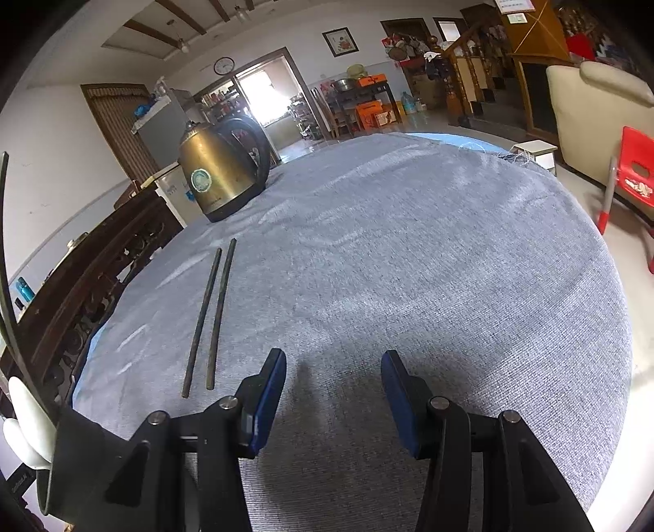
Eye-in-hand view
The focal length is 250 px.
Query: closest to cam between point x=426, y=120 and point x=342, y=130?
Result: Point x=426, y=120
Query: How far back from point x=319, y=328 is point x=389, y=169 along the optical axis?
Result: Approx. 146 mm
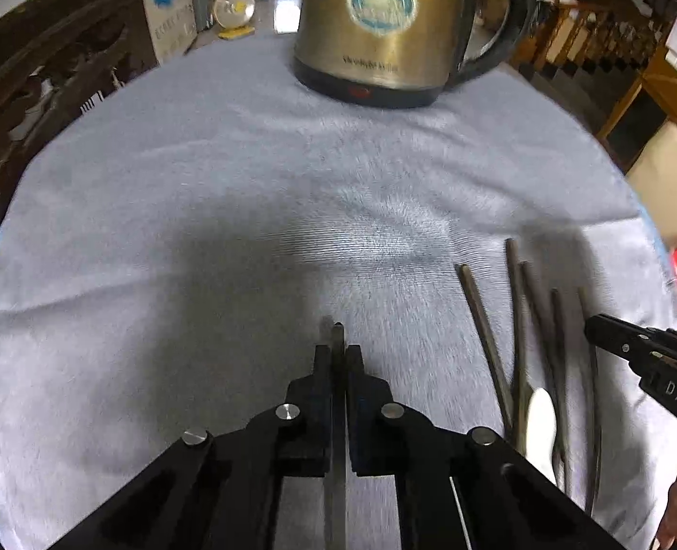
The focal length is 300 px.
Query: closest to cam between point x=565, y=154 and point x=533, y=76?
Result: Point x=565, y=154
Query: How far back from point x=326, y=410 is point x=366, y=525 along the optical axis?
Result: Approx. 30 mm
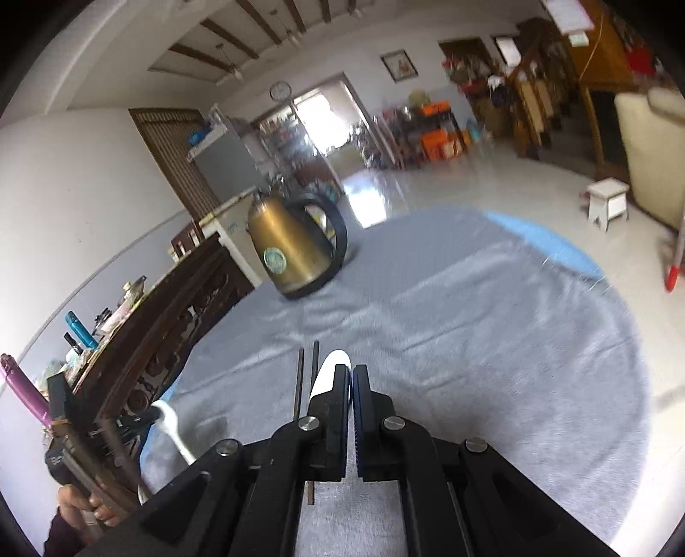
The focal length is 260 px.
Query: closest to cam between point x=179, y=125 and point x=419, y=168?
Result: Point x=179, y=125
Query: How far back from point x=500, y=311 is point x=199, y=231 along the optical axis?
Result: Approx. 986 mm
